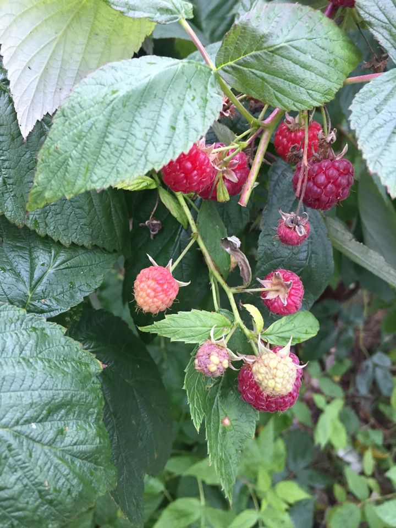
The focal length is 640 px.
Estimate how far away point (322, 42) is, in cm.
19.4
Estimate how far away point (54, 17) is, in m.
0.207
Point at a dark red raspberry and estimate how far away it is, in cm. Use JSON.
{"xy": [263, 398], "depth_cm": 19.6}
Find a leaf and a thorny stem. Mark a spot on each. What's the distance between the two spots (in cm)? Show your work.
Leaf: pixel (125, 125), depth: about 18.0 cm
Thorny stem: pixel (216, 273), depth: about 21.4 cm
Offset in the image plane: about 5.0 cm
Depth offset = 21.4 - 18.0 = 3.4 cm
Total distance = sqrt(offset in the image plane^2 + depth offset^2) = sqrt(5.0^2 + 3.4^2) = 6.0 cm
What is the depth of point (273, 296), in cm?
20.8
